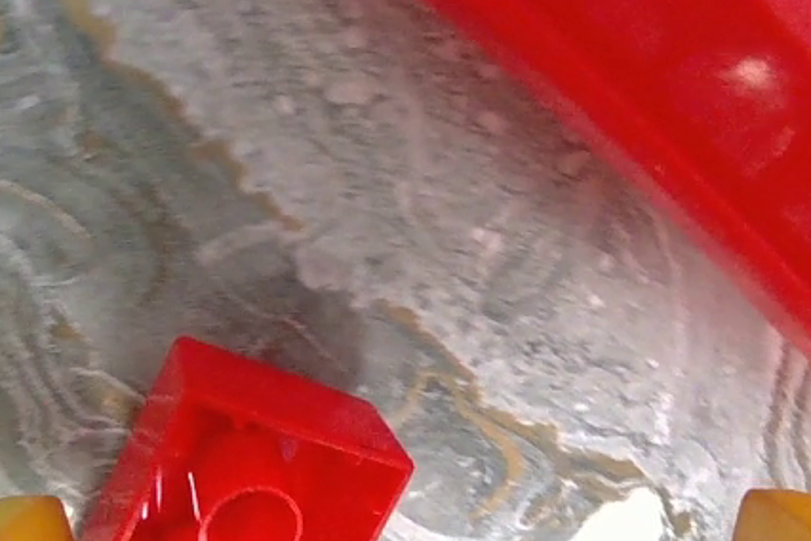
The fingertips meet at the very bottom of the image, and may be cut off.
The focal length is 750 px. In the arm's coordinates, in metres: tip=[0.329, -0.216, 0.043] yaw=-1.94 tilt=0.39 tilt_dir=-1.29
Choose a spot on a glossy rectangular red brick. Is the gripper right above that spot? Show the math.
Glossy rectangular red brick: pixel (227, 530)
Going straight down, the gripper lands at: (376, 498)
Error right in the image ~ -0.020 m
Error up in the image ~ -0.001 m
Image right, in the arm's axes = (cos(yaw), sin(yaw)) = (cos(-1.94), sin(-1.94)) = (-0.361, -0.933)
Image up, in the arm's axes = (-sin(yaw), cos(yaw)) = (0.933, -0.361)
Move = error right * image right + error up * image up = -0.020 * (-0.361, -0.933) + (-0.001) * (0.933, -0.361) = (0.006, 0.019) m
Goal = tip + move = (0.329, -0.216) + (0.006, 0.019) = (0.335, -0.197) m
Length of the move = sqrt(0.006**2 + 0.019**2) = 0.01992 m
Lined up (within 0.02 m)? 0.01992 < 0.02, so yes
